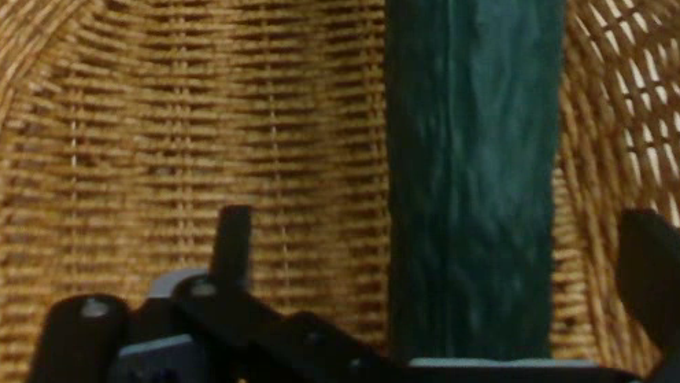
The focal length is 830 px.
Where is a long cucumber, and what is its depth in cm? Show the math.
Location: (473, 54)
Edges: (387, 56), (561, 56)
Size in pixels = 561 - 387 = 174 px
Actual size: about 3.7 cm
Distance = focal length * actual size / size in pixels = 830 * 3.7 / 174 = 17.6 cm
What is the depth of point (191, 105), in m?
0.262
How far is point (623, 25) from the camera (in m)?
0.232
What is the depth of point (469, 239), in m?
0.170
